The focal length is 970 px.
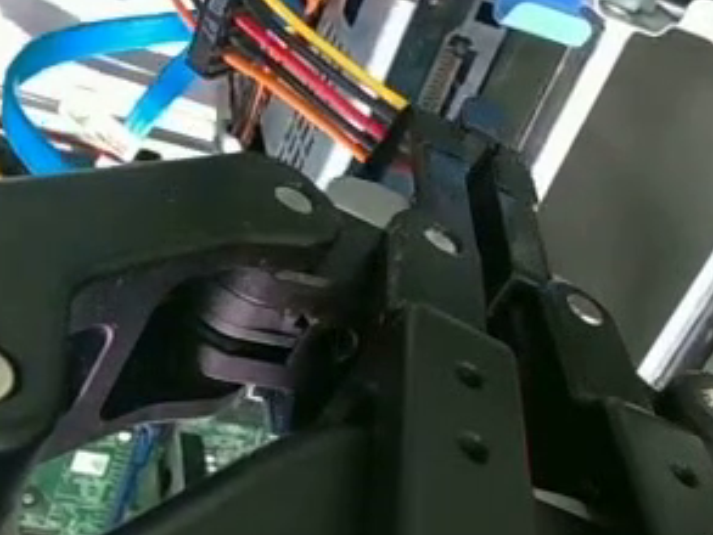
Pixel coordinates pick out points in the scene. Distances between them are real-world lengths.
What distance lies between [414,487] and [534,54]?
0.123 meters

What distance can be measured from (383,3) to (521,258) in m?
0.074

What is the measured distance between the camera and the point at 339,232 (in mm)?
115

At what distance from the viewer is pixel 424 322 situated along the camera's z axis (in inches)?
3.76

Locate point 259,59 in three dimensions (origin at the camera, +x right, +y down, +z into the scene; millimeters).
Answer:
(-16, -35, 162)

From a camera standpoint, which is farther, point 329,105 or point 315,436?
point 329,105

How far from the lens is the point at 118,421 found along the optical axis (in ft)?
0.337

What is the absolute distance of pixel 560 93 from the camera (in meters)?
0.187

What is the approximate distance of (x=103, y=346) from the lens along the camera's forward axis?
0.095m

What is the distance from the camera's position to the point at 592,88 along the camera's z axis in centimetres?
18.5

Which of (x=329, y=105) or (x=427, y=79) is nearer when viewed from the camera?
(x=329, y=105)

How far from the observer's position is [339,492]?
0.268 feet

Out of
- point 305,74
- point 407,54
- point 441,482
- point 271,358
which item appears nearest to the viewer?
point 441,482

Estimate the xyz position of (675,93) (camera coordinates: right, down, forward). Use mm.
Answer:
(83, -46, 249)

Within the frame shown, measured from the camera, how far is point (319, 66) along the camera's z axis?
0.158 m

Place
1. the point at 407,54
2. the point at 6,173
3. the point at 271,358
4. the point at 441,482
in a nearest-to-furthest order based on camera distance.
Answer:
the point at 441,482
the point at 271,358
the point at 407,54
the point at 6,173

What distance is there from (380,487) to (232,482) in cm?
1.2

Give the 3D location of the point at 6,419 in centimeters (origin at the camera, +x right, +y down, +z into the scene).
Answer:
(-2.4, 1.1, 6.8)

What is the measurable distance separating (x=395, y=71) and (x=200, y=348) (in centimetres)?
9.1

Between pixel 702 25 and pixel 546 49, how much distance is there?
0.029 m

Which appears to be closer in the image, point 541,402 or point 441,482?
point 441,482

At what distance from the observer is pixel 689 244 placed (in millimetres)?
212

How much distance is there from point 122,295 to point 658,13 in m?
0.125
